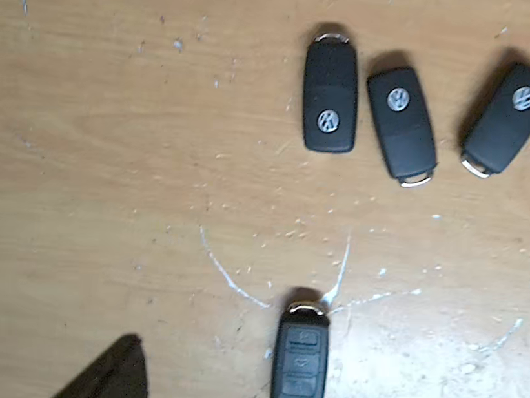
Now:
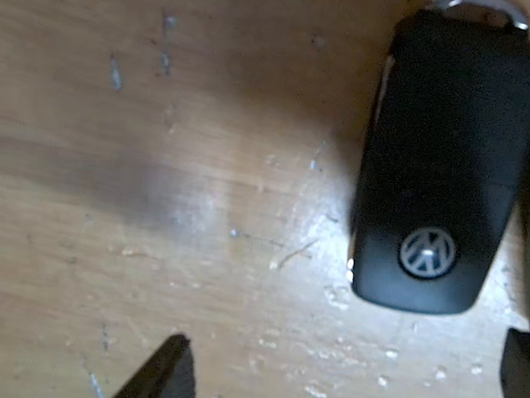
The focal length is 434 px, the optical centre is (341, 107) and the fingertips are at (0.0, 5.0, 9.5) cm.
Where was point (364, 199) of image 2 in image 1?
[304, 106]
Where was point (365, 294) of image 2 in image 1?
[309, 145]
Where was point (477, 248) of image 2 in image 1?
[347, 117]
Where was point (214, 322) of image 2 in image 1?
[253, 187]
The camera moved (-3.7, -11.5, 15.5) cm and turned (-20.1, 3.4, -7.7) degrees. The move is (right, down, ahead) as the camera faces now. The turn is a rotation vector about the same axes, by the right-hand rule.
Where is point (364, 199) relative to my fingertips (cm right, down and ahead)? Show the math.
In image 1: (304, 106)
Lens distortion: small
Corrected for the turn = (304, 106) rotated by (20.1, -3.4, 7.7) degrees = (286, -60)
Disparity in y = -60 - 199 = -259 px
Pixels from centre = -60 - 107 = -167 px
Depth = (focal length * move down - pixels from centre * move ahead) / disparity = (434 * (-11.5) - (-167) * 15.5) / (-259) = (-4991 - (-2588.5)) / (-259) = -2402.5 / (-259) = 9.3 cm
Right of the camera: about 0.5 cm
Down from the camera: about 1.8 cm
From the fingertips = (right, down, depth) - fingertips = (0.5, 1.8, 9.3) - (0.0, 5.0, 9.5) = (0.5, -3.2, -0.2) cm
Between the fingers? no
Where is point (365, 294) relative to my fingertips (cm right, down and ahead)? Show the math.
In image 1: (309, 145)
Lens distortion: small
Corrected for the turn = (309, 145) rotated by (20.1, -3.4, 7.7) degrees = (287, -17)
Disparity in y = -17 - 294 = -311 px
Pixels from centre = -17 - 107 = -124 px
Depth = (focal length * move down - pixels from centre * move ahead) / disparity = (434 * (-11.5) - (-124) * 15.5) / (-311) = (-4991 - (-1922)) / (-311) = -3069 / (-311) = 9.9 cm
Right of the camera: about 0.5 cm
Down from the camera: about 4.0 cm
From the fingertips = (right, down, depth) - fingertips = (0.5, 4.0, 9.9) - (0.0, 5.0, 9.5) = (0.5, -1.0, 0.4) cm
Between the fingers? maybe
